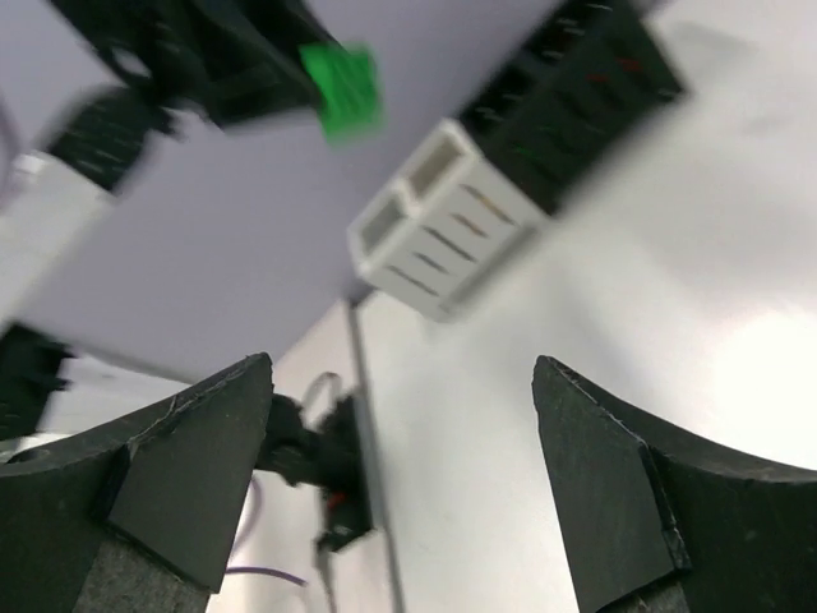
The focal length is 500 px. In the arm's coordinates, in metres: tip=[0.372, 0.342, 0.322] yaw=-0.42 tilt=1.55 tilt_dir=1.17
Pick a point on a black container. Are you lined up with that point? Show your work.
Black container: pixel (577, 100)
Spot straight below the gripper: (743, 545)
Gap right in the image ≈ 0.022 m (as if seen from straight overhead; perspective puts the point's pixel left of the landing spot)
Gap up in the image ≈ 0.380 m
Image right, in the arm's axes = (cos(yaw), sin(yaw)) = (cos(-0.42), sin(-0.42)) = (0.913, -0.408)
Image up, in the arm's axes = (-sin(yaw), cos(yaw)) = (0.408, 0.913)
Move = gap right × image right + gap up × image up = 0.022 × (0.913, -0.408) + 0.380 × (0.408, 0.913) = (0.175, 0.338) m
Goal = tip + move = (0.372, 0.342) + (0.175, 0.338) = (0.547, 0.680) m
Length of the move = √(0.175² + 0.338²) = 0.381 m
Lined up (within 0.02 m)? 0.381 ≥ 0.02, so no
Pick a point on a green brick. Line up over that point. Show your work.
Green brick: pixel (342, 87)
Spot straight below the gripper: (743, 545)
Gap right in the image ≈ -0.037 m
Gap up in the image ≈ 0.188 m
Image right, in the arm's axes = (cos(yaw), sin(yaw)) = (cos(-0.42), sin(-0.42)) = (0.913, -0.408)
Image up, in the arm's axes = (-sin(yaw), cos(yaw)) = (0.408, 0.913)
Move = gap right × image right + gap up × image up = -0.037 × (0.913, -0.408) + 0.188 × (0.408, 0.913) = (0.043, 0.187) m
Goal = tip + move = (0.372, 0.342) + (0.043, 0.187) = (0.415, 0.529) m
Length of the move = √(0.043² + 0.187²) = 0.192 m
Already lined up (within 0.02 m)? 0.192 ≥ 0.02, so no
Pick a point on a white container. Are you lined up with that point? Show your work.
White container: pixel (434, 224)
Spot straight below the gripper: (743, 545)
Gap right in the image ≈ -0.158 m
Gap up in the image ≈ 0.329 m
Image right, in the arm's axes = (cos(yaw), sin(yaw)) = (cos(-0.42), sin(-0.42)) = (0.913, -0.408)
Image up, in the arm's axes = (-sin(yaw), cos(yaw)) = (0.408, 0.913)
Move = gap right × image right + gap up × image up = -0.158 × (0.913, -0.408) + 0.329 × (0.408, 0.913) = (-0.010, 0.365) m
Goal = tip + move = (0.372, 0.342) + (-0.010, 0.365) = (0.362, 0.707) m
Length of the move = √((-0.010)² + 0.365²) = 0.365 m
Lined up (within 0.02 m)? 0.365 ≥ 0.02, so no
